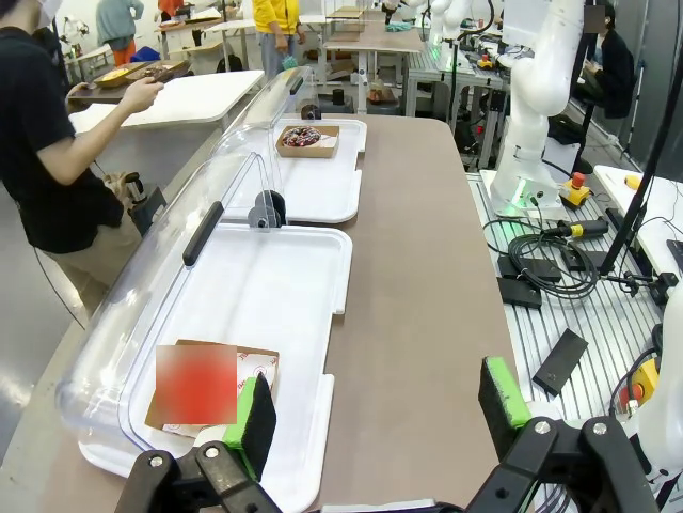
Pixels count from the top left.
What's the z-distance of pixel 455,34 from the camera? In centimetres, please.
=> about 200.1 cm
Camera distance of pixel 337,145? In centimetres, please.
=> about 92.3 cm
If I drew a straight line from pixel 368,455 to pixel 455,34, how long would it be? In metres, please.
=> about 2.353 m
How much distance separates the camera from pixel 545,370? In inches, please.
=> about 24.5 in
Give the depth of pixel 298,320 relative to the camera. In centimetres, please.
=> about 54.0 cm
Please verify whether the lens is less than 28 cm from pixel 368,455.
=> no
